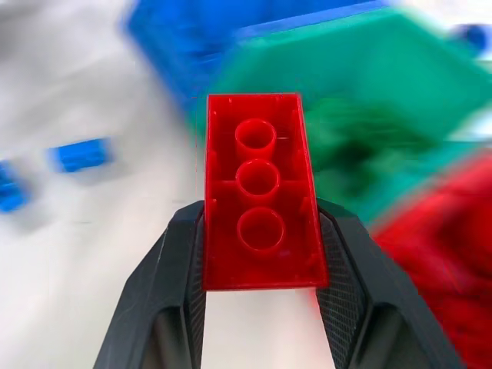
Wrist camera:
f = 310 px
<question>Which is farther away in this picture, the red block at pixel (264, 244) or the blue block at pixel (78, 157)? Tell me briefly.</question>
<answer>The blue block is the farther one.</answer>
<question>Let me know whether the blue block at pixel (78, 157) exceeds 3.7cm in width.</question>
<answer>No</answer>
